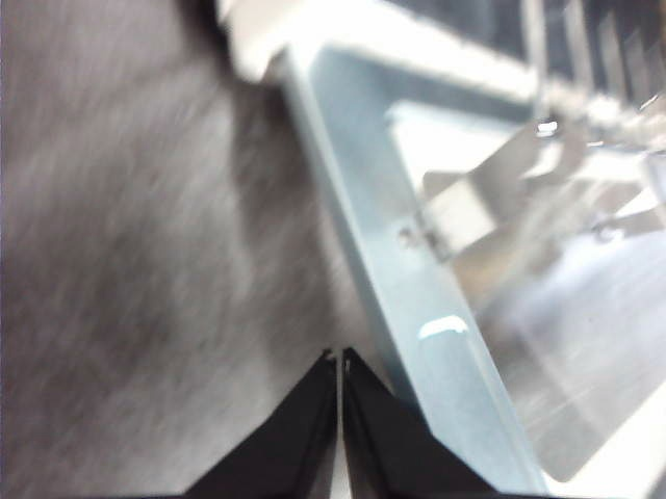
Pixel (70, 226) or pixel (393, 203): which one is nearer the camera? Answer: Pixel (70, 226)
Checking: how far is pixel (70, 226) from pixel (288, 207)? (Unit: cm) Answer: 7.2 cm
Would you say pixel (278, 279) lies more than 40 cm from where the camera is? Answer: No
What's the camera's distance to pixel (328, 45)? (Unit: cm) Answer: 15.2 cm
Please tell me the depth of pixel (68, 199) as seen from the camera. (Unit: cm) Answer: 12.3 cm
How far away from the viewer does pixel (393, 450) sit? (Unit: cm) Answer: 7.5 cm
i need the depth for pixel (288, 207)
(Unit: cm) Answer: 17.2 cm
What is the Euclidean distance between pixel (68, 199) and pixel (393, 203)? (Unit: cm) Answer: 9.7 cm
